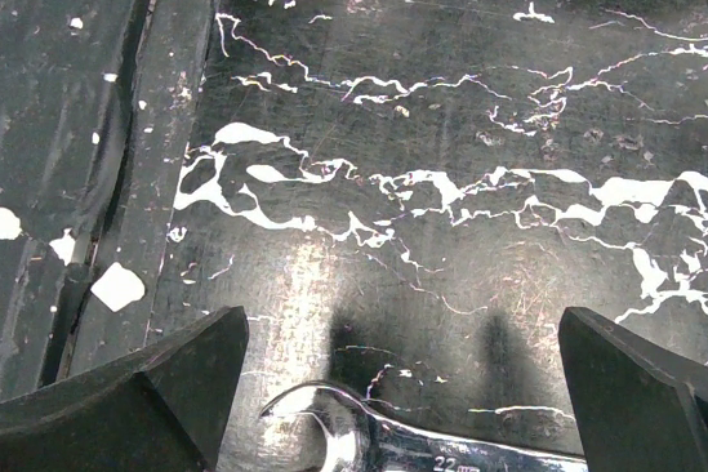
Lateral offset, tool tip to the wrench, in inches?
0.3 inches left

